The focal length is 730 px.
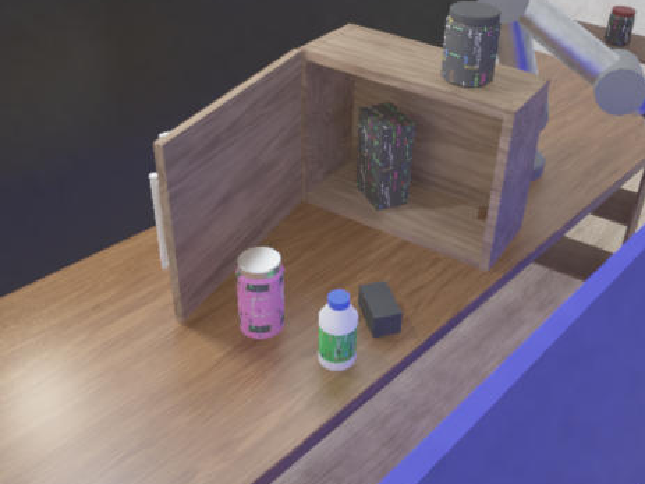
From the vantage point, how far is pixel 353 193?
140.7cm

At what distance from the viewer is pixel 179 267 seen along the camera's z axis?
107.9 cm

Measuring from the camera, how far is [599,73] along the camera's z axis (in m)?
1.30

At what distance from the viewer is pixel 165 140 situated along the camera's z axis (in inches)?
38.07

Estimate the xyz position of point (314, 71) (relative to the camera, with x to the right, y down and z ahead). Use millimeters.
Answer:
(-15, -299, 1273)

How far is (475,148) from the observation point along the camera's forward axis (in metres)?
1.32

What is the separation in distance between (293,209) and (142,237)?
271 mm

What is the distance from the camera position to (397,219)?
52.59 inches

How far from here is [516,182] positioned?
1199 millimetres

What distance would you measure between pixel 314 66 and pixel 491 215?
1.325 feet

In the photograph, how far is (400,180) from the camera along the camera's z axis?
4.388ft

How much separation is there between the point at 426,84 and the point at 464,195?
0.32 metres

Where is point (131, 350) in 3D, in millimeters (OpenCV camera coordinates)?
(-270, 154, 1093)

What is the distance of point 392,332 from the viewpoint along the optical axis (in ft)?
3.65

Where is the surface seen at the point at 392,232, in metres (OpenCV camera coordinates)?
(0.127, -0.018, 1.322)

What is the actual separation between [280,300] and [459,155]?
1.576 ft

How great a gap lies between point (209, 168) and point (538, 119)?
54.5 cm
